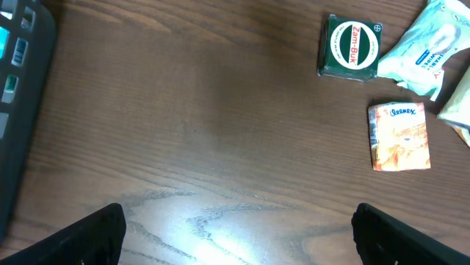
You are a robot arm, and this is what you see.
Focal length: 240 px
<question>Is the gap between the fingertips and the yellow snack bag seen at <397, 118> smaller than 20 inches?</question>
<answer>yes</answer>
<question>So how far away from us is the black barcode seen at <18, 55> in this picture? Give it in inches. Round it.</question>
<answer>The black barcode seen at <18, 55> sits about 9 inches away.</answer>
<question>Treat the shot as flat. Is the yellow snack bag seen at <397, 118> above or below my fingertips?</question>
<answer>In the shot, the yellow snack bag seen at <397, 118> is above the fingertips.</answer>
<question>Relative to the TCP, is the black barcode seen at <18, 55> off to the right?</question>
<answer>no</answer>
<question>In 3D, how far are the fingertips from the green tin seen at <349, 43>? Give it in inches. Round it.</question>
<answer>roughly 10 inches</answer>
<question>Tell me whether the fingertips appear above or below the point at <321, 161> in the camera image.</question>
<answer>The fingertips appear below the point at <321, 161> in the camera image.</answer>
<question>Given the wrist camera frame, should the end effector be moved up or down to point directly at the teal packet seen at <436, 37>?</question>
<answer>Up in the wrist-cam view.</answer>
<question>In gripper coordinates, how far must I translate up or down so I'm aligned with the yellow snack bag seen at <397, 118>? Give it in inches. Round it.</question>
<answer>For the arm to point straight at the yellow snack bag seen at <397, 118>, its up/down shift in gripper coordinates is 1 inch down.</answer>
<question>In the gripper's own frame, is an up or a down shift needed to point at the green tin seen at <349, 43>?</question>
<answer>For pointing at the green tin seen at <349, 43>, the required vertical shift in the gripper's frame is up.</answer>
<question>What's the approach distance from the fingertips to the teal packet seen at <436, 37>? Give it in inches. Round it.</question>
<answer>About 8 inches, forward only.</answer>
